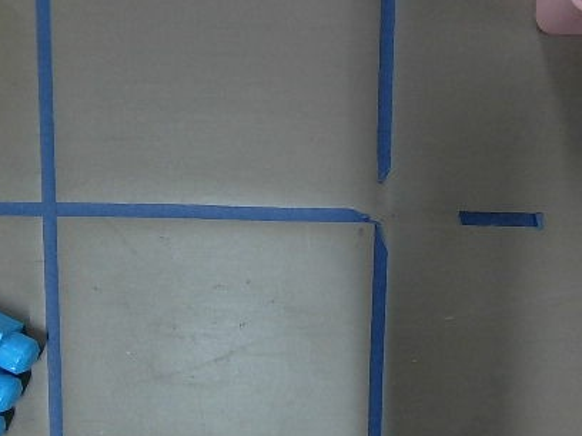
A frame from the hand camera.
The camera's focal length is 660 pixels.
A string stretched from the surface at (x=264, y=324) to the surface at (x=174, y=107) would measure 17 cm.
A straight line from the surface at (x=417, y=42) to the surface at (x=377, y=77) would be 4 cm long.
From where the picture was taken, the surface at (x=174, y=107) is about 48 cm away.
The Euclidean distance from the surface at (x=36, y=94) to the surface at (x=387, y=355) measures 31 cm.
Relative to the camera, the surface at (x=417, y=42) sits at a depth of 46 cm.
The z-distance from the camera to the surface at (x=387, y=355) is 48 cm.
